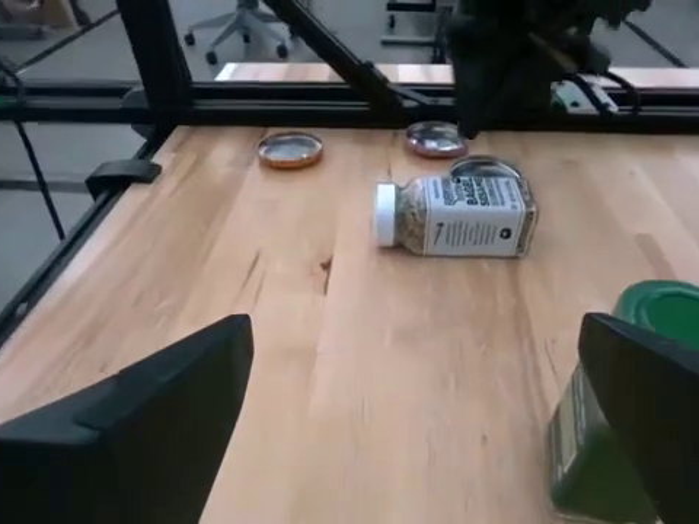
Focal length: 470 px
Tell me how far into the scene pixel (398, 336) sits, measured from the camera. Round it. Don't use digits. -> twenty-eight centimetres
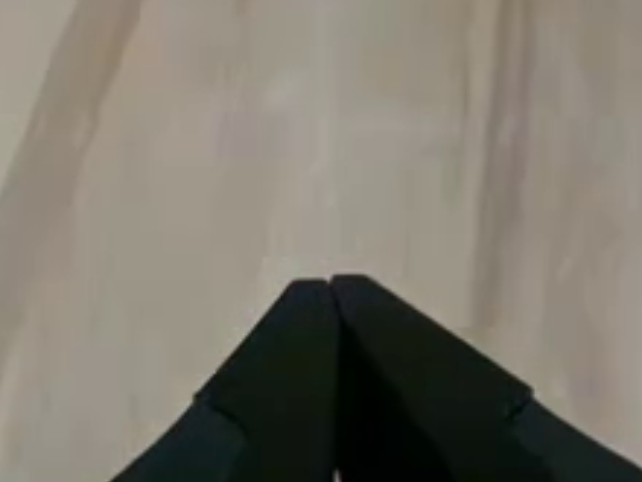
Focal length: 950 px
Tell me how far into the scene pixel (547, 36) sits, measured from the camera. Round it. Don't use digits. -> twenty-eight centimetres
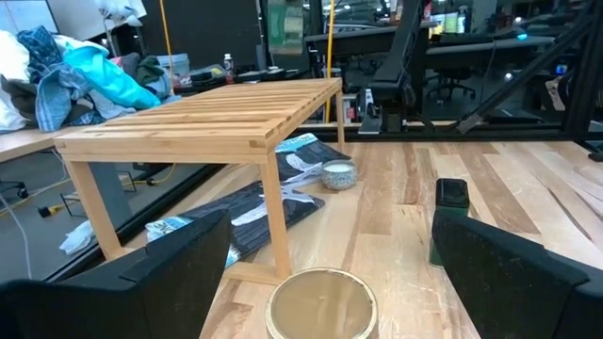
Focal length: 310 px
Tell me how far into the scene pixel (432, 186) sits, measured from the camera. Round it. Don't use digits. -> fifty centimetres
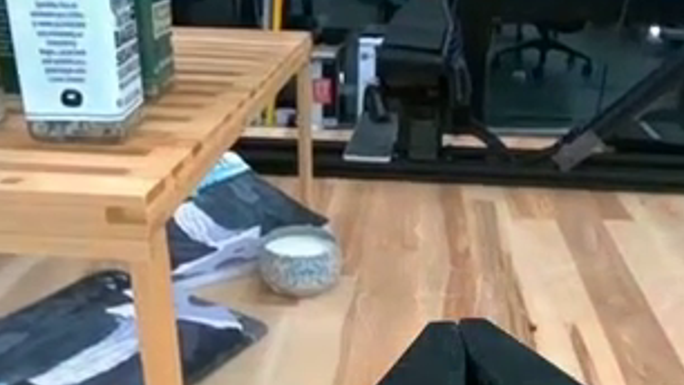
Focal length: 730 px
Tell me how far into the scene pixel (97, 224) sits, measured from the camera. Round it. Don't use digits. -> twenty-seven centimetres
